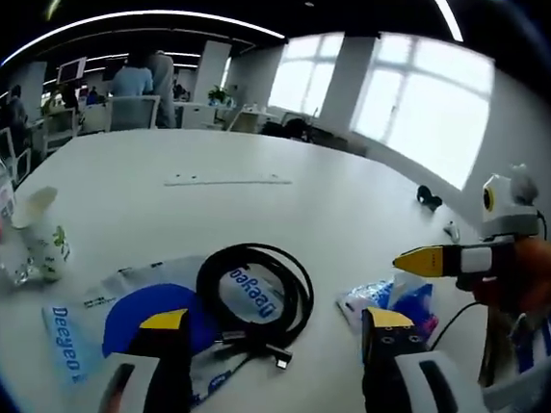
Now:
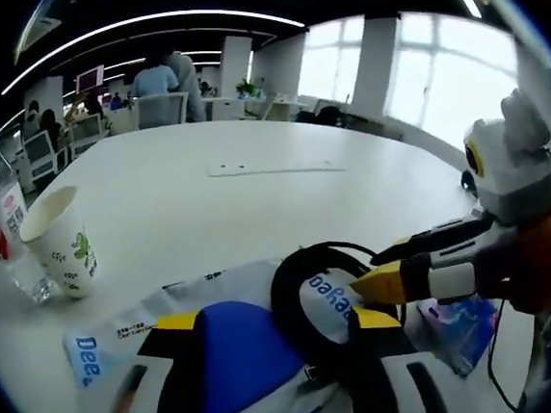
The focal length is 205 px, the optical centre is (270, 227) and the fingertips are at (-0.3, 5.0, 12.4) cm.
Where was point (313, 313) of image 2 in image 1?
[229, 297]
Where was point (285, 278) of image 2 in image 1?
[209, 269]
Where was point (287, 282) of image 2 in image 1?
[212, 273]
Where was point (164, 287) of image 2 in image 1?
[119, 270]
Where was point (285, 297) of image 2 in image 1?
[207, 283]
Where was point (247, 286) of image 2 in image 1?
[180, 273]
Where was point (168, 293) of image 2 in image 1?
[122, 275]
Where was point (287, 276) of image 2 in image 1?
[211, 268]
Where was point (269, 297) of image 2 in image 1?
[195, 283]
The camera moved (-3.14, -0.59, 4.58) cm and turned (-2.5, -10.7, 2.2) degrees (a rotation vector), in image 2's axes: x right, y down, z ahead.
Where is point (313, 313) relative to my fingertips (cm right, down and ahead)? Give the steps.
Match in image 1: (229, 297)
Lens distortion: too large to triangulate
Depth by eye: about 13.7 cm
Right of the camera: about 3.1 cm
Down from the camera: about 6.2 cm
Offset = (right, down, depth) - fingertips = (3.1, 6.2, 13.7) - (-0.3, 5.0, 12.4) = (3.4, 1.2, 1.3) cm
Would the fingertips close on that exact spot? maybe
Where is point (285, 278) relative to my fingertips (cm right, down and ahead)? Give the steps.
Match in image 1: (209, 269)
Lens distortion: too large to triangulate
Depth by eye: about 15.0 cm
Right of the camera = (x - centre x) * depth / focal length = (285 - 270) * 15.0 / 205 = 1.1 cm
Down from the camera = (y - centre y) * depth / focal length = (278 - 227) * 15.0 / 205 = 3.7 cm
Offset = (right, down, depth) - fingertips = (1.1, 3.7, 15.0) - (-0.3, 5.0, 12.4) = (1.4, -1.3, 2.6) cm
Would the fingertips close on that exact spot? no
